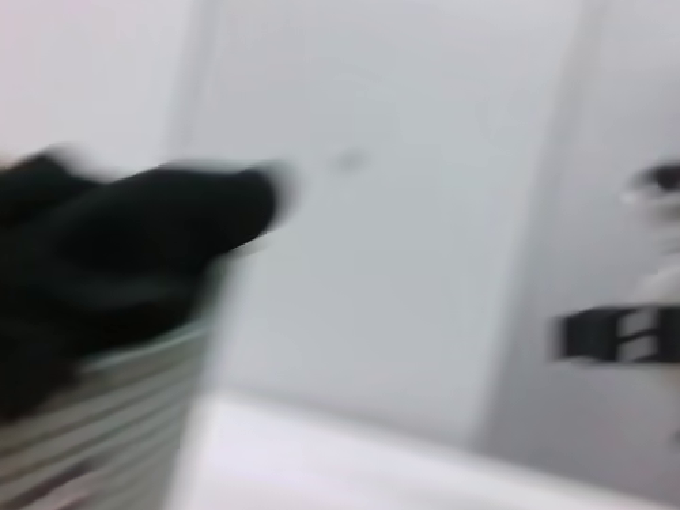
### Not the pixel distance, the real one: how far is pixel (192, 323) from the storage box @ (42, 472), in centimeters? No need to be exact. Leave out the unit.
11

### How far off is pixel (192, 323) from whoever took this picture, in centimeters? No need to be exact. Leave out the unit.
39

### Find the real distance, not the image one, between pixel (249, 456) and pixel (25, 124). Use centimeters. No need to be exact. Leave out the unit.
42

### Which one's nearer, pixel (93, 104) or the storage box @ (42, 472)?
storage box @ (42, 472)

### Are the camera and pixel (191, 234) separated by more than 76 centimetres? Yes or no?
No.

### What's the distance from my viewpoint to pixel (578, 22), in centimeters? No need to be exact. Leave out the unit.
82

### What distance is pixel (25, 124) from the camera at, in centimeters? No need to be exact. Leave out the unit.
86

